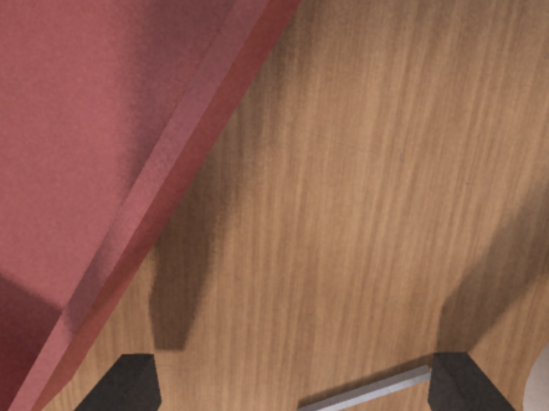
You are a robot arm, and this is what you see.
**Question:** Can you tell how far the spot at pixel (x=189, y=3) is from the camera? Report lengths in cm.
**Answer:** roughly 10 cm

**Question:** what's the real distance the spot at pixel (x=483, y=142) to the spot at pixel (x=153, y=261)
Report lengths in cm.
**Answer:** roughly 11 cm

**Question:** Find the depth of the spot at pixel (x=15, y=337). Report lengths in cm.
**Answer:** roughly 12 cm

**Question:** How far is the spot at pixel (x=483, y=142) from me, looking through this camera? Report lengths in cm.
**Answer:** roughly 10 cm

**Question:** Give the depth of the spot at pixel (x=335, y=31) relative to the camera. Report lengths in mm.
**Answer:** roughly 96 mm

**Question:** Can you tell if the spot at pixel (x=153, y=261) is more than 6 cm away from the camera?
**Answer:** yes

